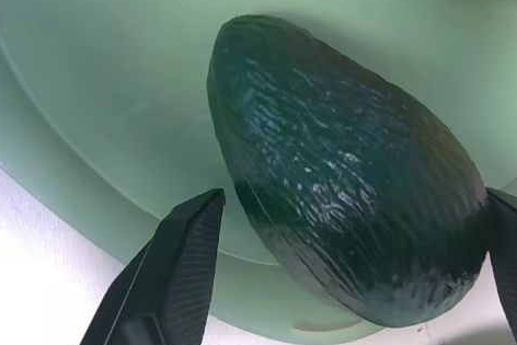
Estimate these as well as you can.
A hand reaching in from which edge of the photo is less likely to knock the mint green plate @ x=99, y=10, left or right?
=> right
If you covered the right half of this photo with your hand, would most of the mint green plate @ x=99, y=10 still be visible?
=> yes
